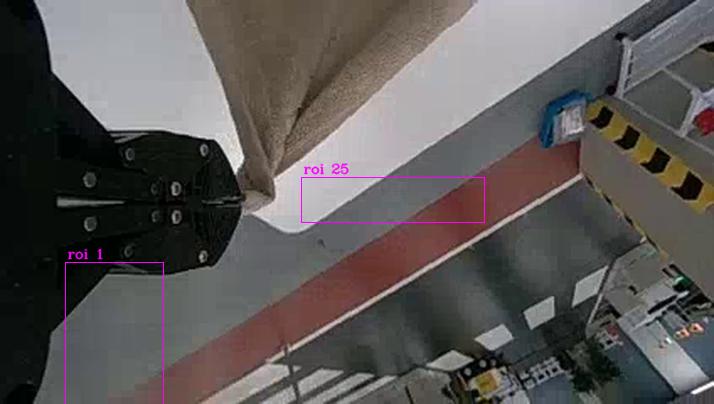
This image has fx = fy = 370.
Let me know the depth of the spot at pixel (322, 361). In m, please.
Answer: 3.94 meters
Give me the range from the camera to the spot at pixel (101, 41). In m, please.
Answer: 0.32 meters
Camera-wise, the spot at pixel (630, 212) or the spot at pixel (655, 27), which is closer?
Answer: the spot at pixel (655, 27)
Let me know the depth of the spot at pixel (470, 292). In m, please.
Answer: 4.07 meters
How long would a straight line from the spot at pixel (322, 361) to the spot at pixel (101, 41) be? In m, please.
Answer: 4.08 meters
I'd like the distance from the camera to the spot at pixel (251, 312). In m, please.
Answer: 2.51 meters
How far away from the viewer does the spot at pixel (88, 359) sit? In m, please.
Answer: 2.17 meters
